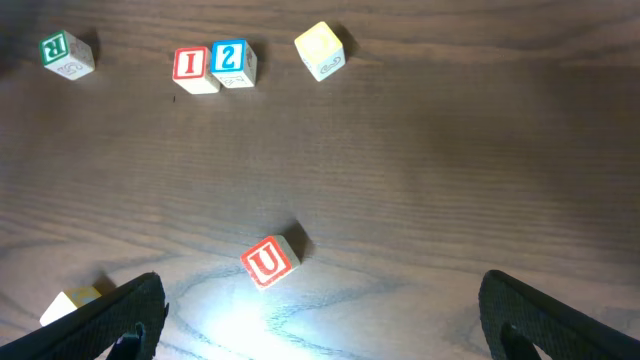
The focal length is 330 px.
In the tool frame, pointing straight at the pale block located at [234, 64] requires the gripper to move up.
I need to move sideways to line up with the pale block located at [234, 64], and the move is 7.0 cm left.
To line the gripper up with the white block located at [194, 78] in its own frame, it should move 10.6 cm left and 3.4 cm up.
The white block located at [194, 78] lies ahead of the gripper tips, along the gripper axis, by 21.4 cm.
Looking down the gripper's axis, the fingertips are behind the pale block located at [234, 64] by 21.2 cm.
